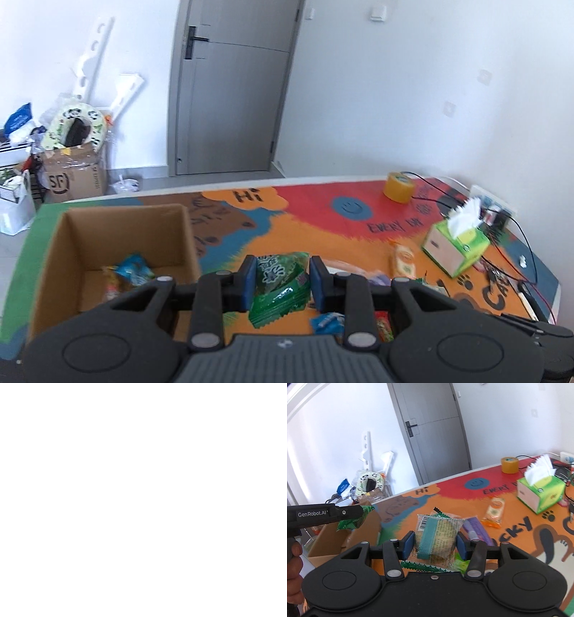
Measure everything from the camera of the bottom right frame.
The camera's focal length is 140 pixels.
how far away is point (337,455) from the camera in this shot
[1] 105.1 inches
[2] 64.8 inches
2
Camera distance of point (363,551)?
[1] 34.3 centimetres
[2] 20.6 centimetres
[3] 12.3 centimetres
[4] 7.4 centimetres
4
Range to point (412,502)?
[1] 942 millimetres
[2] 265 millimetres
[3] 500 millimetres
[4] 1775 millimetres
3
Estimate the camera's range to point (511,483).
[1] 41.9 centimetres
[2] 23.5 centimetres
1
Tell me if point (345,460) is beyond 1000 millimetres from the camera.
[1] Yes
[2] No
1
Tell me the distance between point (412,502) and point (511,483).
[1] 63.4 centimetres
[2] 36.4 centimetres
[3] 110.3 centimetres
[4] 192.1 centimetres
2
